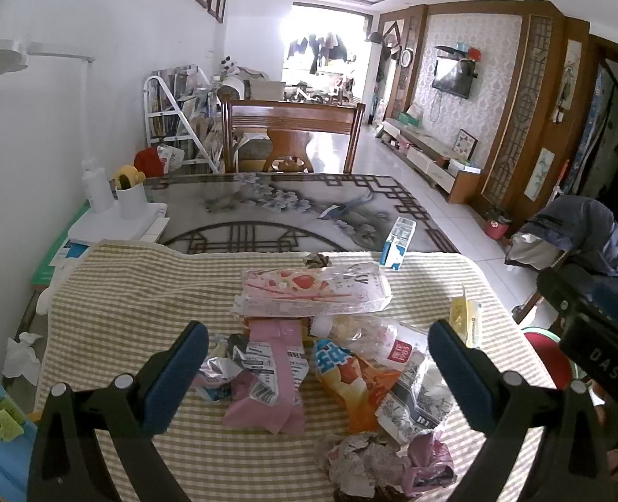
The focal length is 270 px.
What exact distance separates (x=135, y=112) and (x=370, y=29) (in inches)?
200.51

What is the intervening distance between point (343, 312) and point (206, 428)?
0.663 ft

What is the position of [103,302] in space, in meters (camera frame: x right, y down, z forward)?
(-0.292, 0.074, 0.298)

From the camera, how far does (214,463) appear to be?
203 millimetres

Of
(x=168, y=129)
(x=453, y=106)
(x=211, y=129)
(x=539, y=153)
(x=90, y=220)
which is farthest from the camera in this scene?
(x=453, y=106)

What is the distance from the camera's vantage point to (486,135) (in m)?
2.169

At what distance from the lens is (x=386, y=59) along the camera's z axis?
3.720 meters

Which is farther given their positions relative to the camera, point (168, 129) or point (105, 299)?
point (168, 129)

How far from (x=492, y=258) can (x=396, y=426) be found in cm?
210.9

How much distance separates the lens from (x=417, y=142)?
289.4 cm

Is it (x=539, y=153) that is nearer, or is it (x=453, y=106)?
(x=539, y=153)

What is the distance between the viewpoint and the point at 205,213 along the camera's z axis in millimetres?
544

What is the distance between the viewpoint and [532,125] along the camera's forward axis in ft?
5.012

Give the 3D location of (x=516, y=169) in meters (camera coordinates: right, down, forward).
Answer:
(1.857, -0.725, 1.831)

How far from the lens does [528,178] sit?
1.779m

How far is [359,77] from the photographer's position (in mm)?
4240

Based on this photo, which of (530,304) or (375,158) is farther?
(375,158)

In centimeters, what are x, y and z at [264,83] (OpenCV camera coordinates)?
(-56.9, -206.1, 287.3)

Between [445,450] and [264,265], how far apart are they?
0.374 meters

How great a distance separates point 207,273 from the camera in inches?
16.18

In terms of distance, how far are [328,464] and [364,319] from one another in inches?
6.64

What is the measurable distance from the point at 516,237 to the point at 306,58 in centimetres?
507.0

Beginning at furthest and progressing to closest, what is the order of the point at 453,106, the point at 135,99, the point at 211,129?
the point at 453,106 → the point at 211,129 → the point at 135,99
